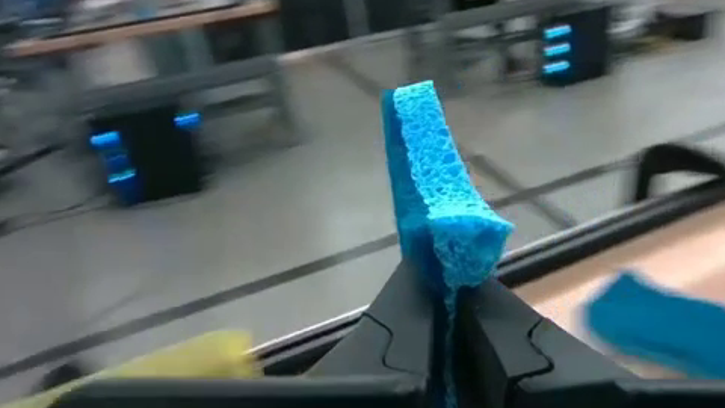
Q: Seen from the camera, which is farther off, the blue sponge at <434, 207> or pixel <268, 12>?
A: Of the two, the blue sponge at <434, 207> and pixel <268, 12>, the farther is pixel <268, 12>.
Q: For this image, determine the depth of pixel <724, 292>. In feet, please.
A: From where the picture was taken, pixel <724, 292> is about 1.2 feet away.
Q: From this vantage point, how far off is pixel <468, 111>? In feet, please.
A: The estimated depth of pixel <468, 111> from the camera is 10.5 feet.
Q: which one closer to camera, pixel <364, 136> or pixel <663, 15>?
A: Looking at pixel <364, 136> and pixel <663, 15>, what sits nearer the lens is pixel <364, 136>.
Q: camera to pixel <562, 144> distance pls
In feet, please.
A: Measured from the camera, pixel <562, 144> is 8.5 feet away.
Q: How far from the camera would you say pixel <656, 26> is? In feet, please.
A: The camera is separated from pixel <656, 26> by 13.0 feet.
